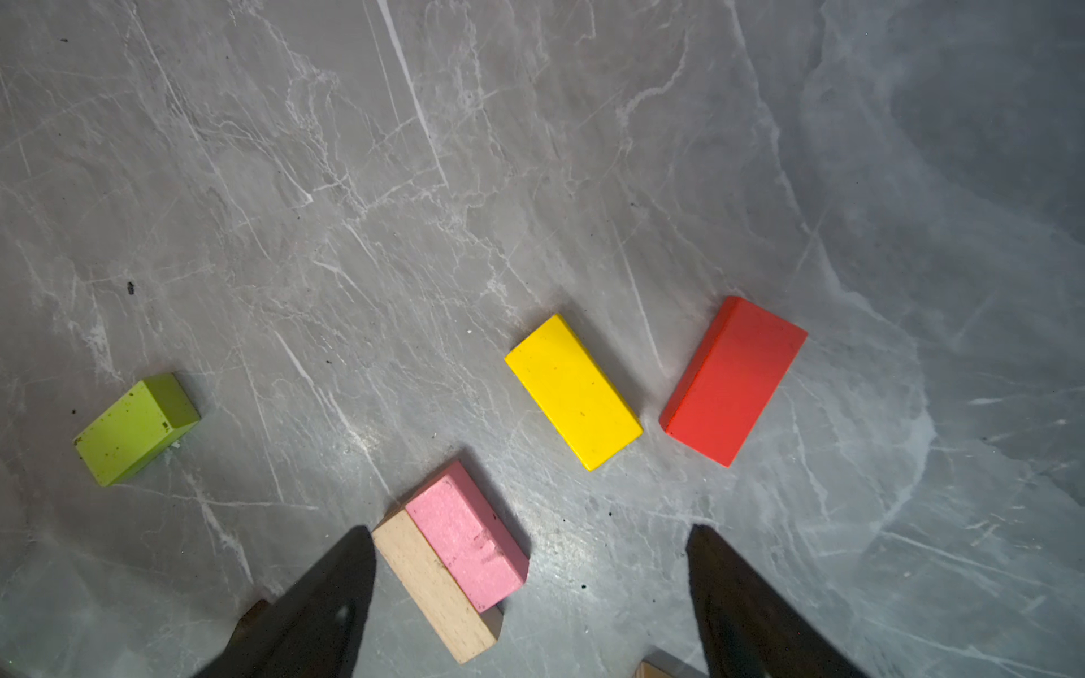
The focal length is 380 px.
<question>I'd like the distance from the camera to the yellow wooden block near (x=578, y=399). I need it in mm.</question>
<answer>About 163 mm.</answer>
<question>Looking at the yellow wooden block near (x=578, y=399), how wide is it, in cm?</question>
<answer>Just about 3.0 cm.</answer>
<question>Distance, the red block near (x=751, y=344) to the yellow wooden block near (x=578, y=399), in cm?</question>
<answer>My estimate is 7.2 cm.</answer>
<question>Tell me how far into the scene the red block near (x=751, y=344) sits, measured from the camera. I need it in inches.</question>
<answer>The red block near (x=751, y=344) sits about 6.0 in away.</answer>
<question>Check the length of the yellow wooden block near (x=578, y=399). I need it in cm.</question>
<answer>It's 6.0 cm long.</answer>
